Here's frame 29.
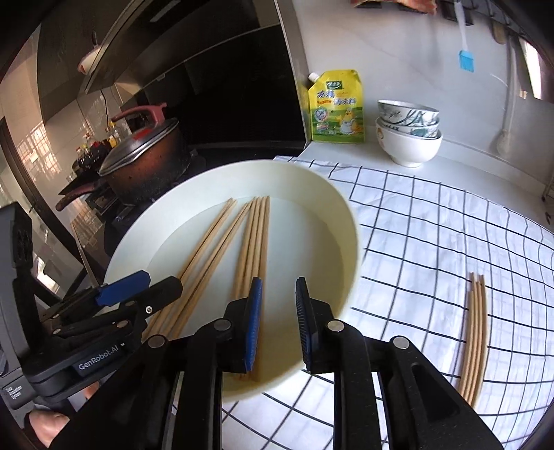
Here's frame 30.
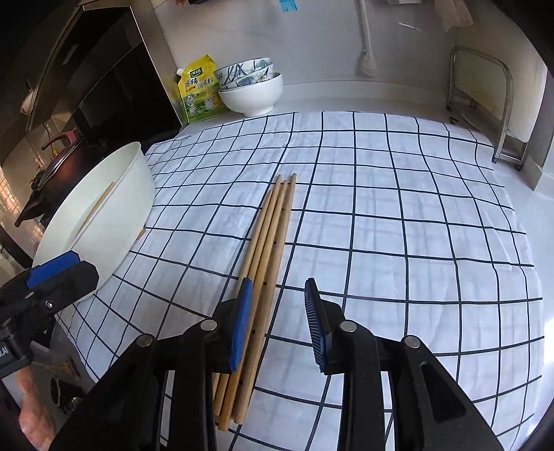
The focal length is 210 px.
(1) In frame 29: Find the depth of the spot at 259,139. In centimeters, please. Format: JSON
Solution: {"value_cm": 50.1}
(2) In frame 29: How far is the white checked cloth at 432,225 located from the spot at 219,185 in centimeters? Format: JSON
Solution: {"value_cm": 31.5}
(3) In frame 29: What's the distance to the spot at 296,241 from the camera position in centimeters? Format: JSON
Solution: {"value_cm": 24.2}
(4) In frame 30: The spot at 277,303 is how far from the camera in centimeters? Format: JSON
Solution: {"value_cm": 15.0}
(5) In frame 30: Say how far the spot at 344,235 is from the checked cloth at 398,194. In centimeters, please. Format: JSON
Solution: {"value_cm": 7.7}
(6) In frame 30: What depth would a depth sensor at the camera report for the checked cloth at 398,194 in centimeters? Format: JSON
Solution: {"value_cm": 18.5}
